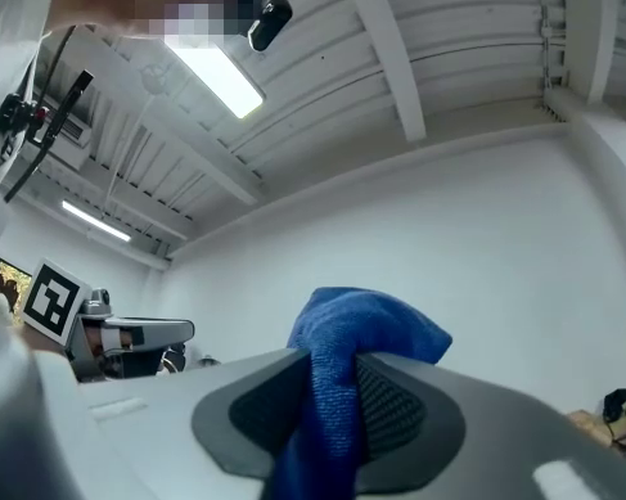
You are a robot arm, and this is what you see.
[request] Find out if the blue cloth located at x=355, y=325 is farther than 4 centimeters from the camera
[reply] Yes
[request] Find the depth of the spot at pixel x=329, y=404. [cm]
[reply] 8.4 centimeters
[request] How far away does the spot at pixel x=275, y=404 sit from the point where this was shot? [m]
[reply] 0.072 meters
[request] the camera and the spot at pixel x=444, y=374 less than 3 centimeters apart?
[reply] No
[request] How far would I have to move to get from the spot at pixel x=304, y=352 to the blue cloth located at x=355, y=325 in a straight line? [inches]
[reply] 1.2 inches
